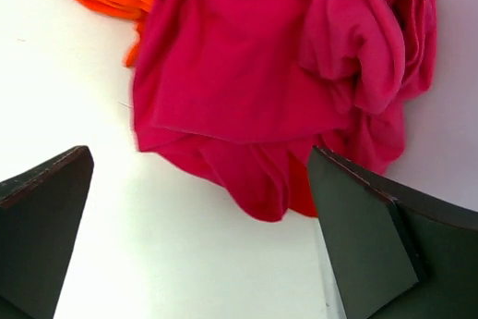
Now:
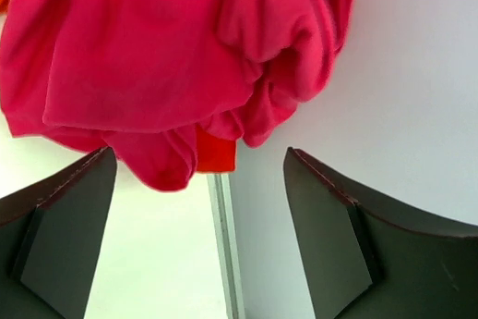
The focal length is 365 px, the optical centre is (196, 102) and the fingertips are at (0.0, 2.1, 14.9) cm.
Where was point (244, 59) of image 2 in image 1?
[328, 86]
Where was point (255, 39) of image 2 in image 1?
[324, 57]
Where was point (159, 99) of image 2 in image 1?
[241, 111]
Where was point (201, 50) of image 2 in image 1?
[282, 74]
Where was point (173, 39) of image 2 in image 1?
[251, 60]
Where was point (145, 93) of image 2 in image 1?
[227, 103]
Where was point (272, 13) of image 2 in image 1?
[332, 28]
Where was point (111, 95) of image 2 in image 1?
[200, 104]
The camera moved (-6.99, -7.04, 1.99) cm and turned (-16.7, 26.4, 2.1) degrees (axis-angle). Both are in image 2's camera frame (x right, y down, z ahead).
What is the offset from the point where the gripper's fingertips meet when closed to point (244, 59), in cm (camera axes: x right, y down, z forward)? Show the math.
In image 1: (328, 86)
Lens distortion: small
With the camera's turn undone = (328, 86) rotated by (16.7, -26.4, -2.1) degrees = (153, -25)
Shift in x = 153 - 244 = -91 px
Pixels from centre = 153 - 196 = -43 px
Depth = (focal length × move right - pixels from centre × move ahead) / shift = (365 × (-6.99) - (-43) × 1.99) / (-91) = (-2551.35 - (-85.57)) / (-91) = -2465.78 / (-91) = 27.1 cm
Right of the camera = (x - centre x) × depth / focal length = (244 - 196) × 27.1 / 365 = 3.6 cm
Down from the camera = (y - centre y) × depth / focal length = (59 - 102) × 27.1 / 365 = -3.2 cm
From the fingertips = (right, down, depth) - fingertips = (3.6, -3.2, 27.1) - (0.0, 2.1, 14.9) = (3.6, -5.3, 12.2) cm
Between the fingers? no
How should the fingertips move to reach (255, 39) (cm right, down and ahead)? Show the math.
In image 1: (324, 57)
Lens distortion: small
With the camera's turn undone = (324, 57) rotated by (16.7, -26.4, -2.1) degrees = (149, -57)
Shift in x = 149 - 255 = -106 px
Pixels from centre = 149 - 196 = -47 px
Depth = (focal length × move right - pixels from centre × move ahead) / shift = (365 × (-6.99) - (-47) × 1.99) / (-106) = (-2551.35 - (-93.53)) / (-106) = -2457.82 / (-106) = 23.2 cm
Right of the camera = (x - centre x) × depth / focal length = (255 - 196) × 23.2 / 365 = 3.8 cm
Down from the camera = (y - centre y) × depth / focal length = (39 - 102) × 23.2 / 365 = -4.0 cm
From the fingertips = (right, down, depth) - fingertips = (3.8, -4.0, 23.2) - (0.0, 2.1, 14.9) = (3.8, -6.1, 8.3) cm
Between the fingers? no
